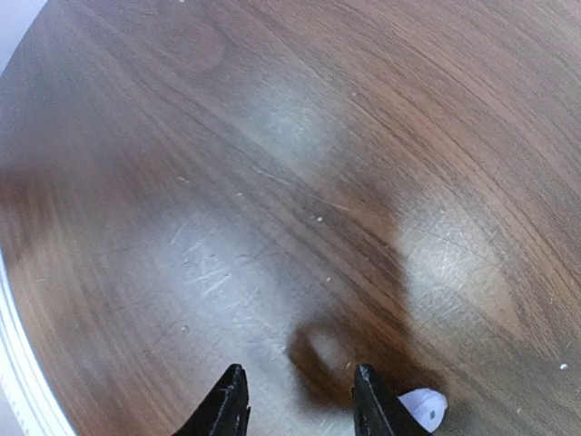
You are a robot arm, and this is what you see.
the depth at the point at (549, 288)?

About 85 millimeters from the camera.

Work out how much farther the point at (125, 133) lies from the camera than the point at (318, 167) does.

The gap is 38 millimeters.

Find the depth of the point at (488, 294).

That's 93 millimeters.

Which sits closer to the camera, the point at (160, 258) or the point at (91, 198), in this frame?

The point at (160, 258) is closer.

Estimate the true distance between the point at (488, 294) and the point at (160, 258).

It's about 141 millimeters.

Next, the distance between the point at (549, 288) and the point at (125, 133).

I get 218 millimeters.

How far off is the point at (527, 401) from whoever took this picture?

That's 81 millimeters.

